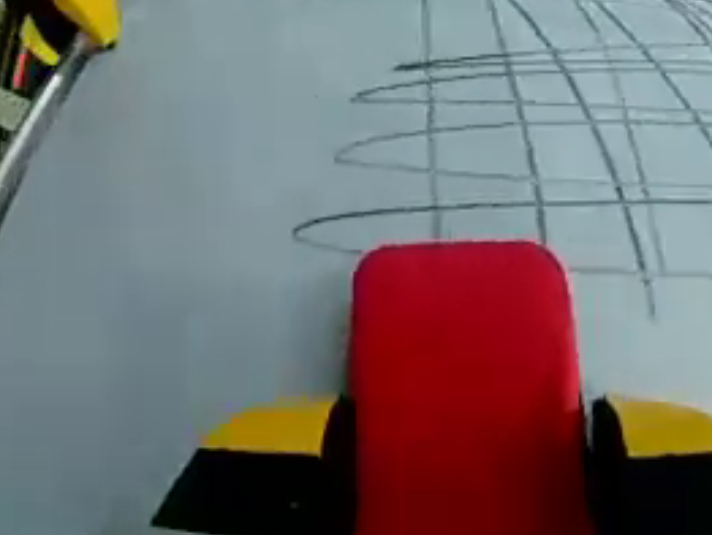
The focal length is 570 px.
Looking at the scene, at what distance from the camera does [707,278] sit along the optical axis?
14.0 cm

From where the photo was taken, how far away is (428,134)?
0.181 metres

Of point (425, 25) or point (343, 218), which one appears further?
point (425, 25)

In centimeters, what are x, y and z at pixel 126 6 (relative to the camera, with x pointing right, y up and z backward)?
(-11.9, 12.0, -24.7)

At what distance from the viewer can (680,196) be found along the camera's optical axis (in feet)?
0.510

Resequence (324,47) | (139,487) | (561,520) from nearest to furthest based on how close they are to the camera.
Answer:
(561,520), (139,487), (324,47)

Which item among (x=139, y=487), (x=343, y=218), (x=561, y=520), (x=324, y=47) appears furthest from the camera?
(x=324, y=47)

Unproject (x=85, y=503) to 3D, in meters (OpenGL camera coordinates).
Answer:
(-0.072, -0.065, -0.130)

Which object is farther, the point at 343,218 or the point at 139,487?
the point at 343,218

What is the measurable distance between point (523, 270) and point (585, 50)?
12.1 cm

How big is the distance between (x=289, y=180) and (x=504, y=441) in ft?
0.340

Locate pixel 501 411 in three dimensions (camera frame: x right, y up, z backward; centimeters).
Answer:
(2.9, -3.1, -11.5)

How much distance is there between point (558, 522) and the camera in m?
0.101

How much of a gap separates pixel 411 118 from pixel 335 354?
8.5 centimetres

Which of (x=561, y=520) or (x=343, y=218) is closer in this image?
(x=561, y=520)

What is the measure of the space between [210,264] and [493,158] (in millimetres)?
92

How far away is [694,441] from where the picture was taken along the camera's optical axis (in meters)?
0.084

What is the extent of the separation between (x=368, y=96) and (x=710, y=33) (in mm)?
149

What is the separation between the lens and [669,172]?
161 millimetres

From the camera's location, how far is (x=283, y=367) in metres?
0.146

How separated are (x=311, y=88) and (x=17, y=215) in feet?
0.393

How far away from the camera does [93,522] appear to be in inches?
5.03

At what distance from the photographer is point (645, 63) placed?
187mm
